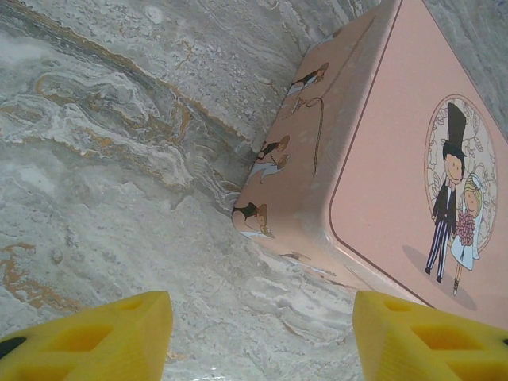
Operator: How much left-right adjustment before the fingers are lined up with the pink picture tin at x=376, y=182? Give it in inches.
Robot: The off-center distance of the pink picture tin at x=376, y=182 from the gripper centerline is 2.4 in right.
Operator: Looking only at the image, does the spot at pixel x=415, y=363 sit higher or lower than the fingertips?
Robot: The spot at pixel x=415, y=363 is lower in the image.
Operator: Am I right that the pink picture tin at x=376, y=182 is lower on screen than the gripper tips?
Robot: No.
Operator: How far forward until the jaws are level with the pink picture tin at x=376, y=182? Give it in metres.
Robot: Along the gripper's pointing direction, the pink picture tin at x=376, y=182 lies ahead of the fingertips by 0.079 m.
